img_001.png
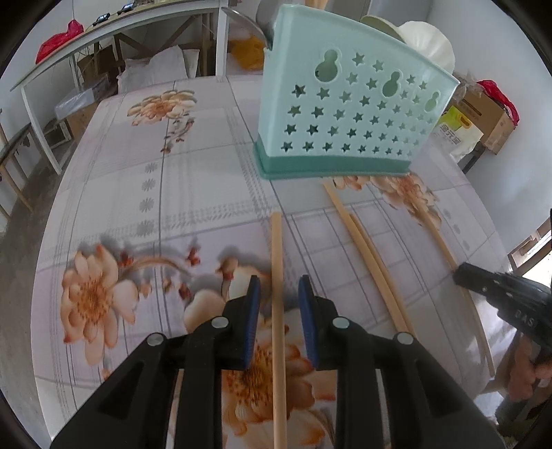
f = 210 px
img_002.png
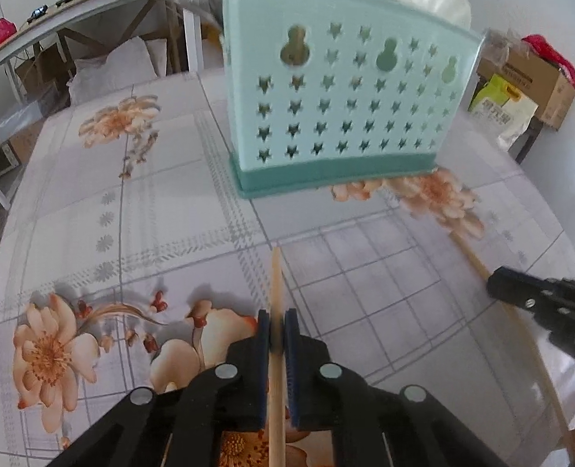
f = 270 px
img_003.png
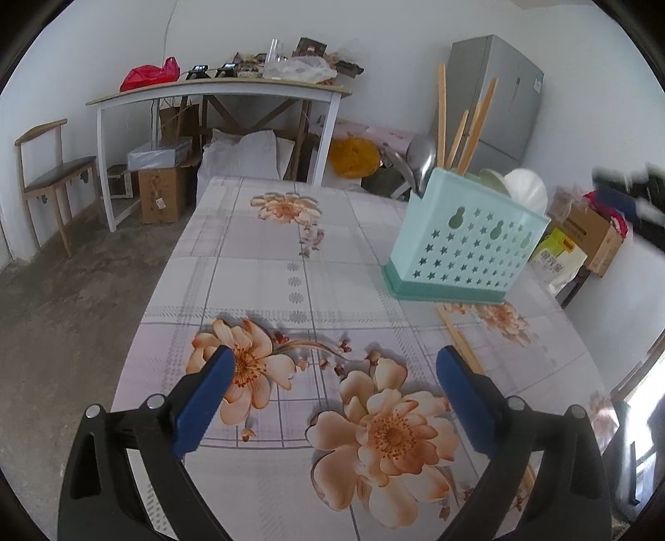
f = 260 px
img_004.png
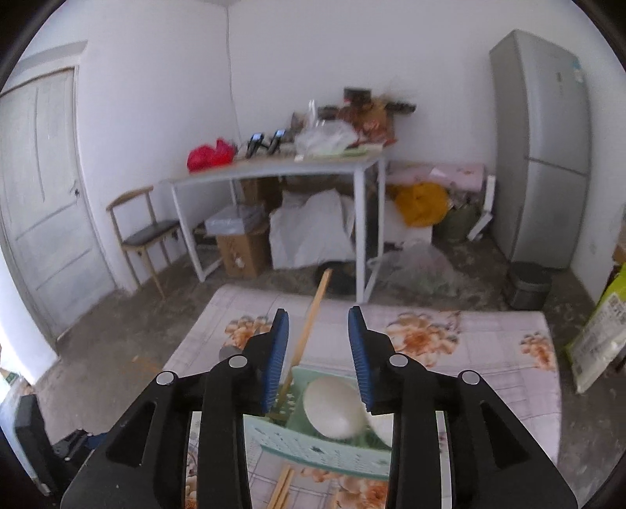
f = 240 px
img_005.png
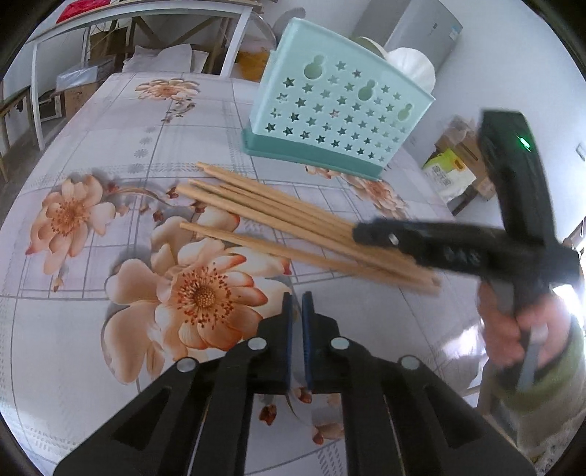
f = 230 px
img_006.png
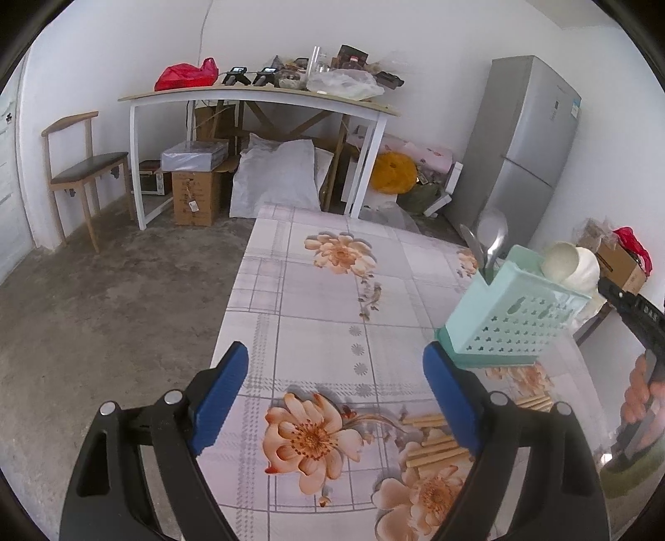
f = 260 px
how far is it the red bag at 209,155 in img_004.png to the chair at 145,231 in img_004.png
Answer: ~80.2 cm
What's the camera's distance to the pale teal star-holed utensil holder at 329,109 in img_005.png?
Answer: It's roughly 20.2 cm from the lens.
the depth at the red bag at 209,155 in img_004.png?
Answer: Its depth is about 120.3 cm.
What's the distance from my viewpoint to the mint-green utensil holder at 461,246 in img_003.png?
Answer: The depth is 25.8 cm.
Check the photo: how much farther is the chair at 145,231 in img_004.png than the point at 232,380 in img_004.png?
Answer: The chair at 145,231 in img_004.png sits 137.5 cm further back.
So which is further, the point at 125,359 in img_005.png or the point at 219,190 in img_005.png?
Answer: Looks like the point at 219,190 in img_005.png.
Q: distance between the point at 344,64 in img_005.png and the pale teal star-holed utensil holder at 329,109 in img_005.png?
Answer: Just about 5.5 cm.
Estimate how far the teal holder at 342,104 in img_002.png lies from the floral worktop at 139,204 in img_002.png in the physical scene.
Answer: I'd say 17.0 cm.
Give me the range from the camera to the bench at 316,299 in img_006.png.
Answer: That's 33.1 cm.
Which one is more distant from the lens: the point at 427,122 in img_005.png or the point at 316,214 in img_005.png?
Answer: The point at 427,122 in img_005.png lies farther out.
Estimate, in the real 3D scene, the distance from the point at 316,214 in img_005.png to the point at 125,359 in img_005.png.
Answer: It comes to 17.9 cm.
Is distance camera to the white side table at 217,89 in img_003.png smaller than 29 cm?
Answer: No
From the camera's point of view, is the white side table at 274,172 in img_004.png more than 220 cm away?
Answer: No
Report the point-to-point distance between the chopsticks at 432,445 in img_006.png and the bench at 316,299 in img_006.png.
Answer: I'd say 22.5 cm.
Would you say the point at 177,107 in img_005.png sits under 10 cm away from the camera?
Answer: No
